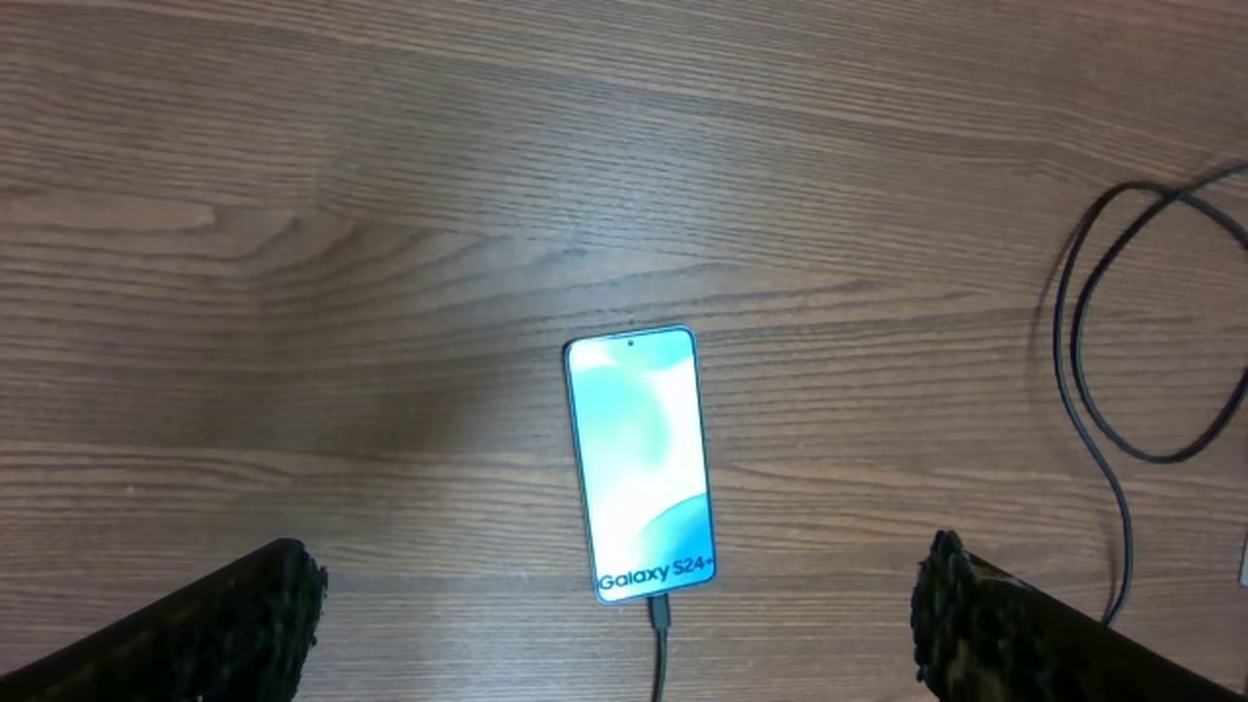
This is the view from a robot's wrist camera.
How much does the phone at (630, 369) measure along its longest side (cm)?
Based on the photo, the length of the phone at (630, 369) is estimated at 15.7 centimetres.
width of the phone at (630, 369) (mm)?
Side to side, the width of the phone at (630, 369) is about 74 millimetres.
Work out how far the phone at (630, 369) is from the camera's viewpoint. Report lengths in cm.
Seen from the camera, the phone at (630, 369) lies at a depth of 36.0 centimetres.
